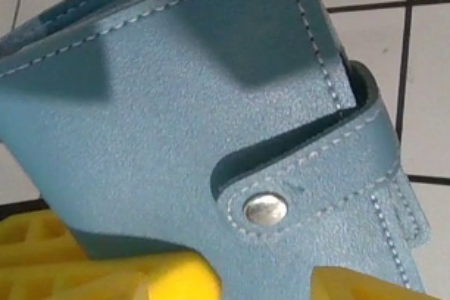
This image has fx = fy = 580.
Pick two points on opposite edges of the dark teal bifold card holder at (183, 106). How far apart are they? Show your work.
Actual span ≈ 7.8 cm
Opposite edges: (76, 239), (368, 71)
Apparent span = √((368 − 76)² + (239 − 71)²) = 337 px
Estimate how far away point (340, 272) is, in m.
0.087
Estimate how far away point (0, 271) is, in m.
0.146
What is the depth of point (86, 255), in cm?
14.5
